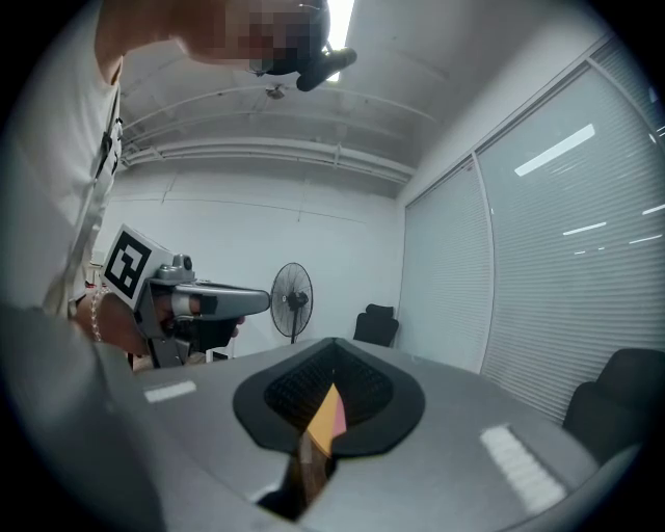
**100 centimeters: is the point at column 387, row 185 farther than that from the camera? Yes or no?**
Yes.

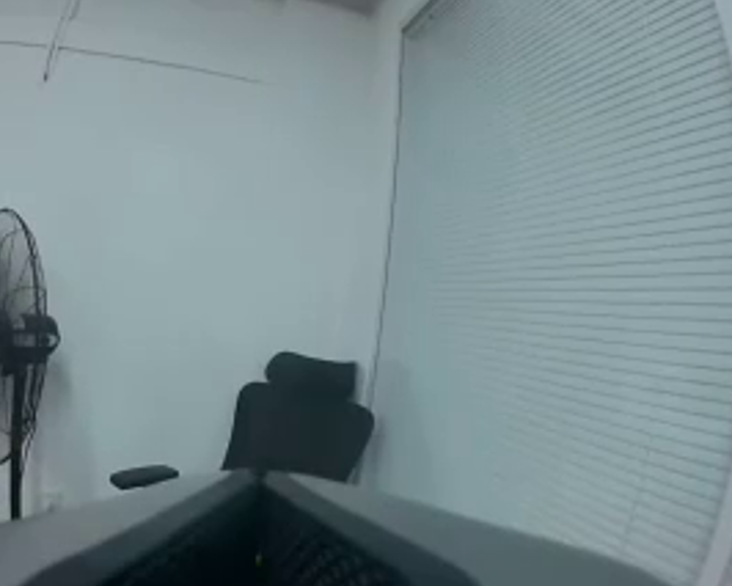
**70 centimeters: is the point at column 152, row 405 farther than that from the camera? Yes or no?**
Yes.

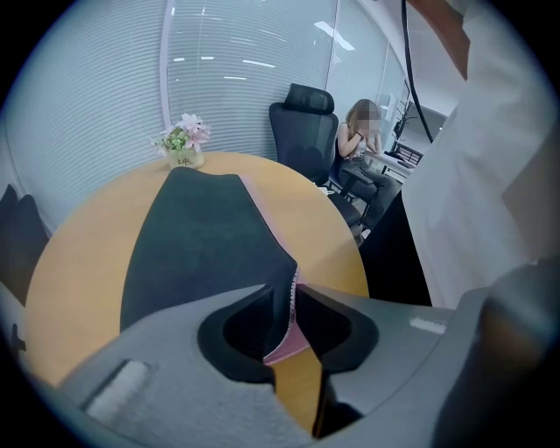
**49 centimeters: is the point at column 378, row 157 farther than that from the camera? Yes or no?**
Yes.

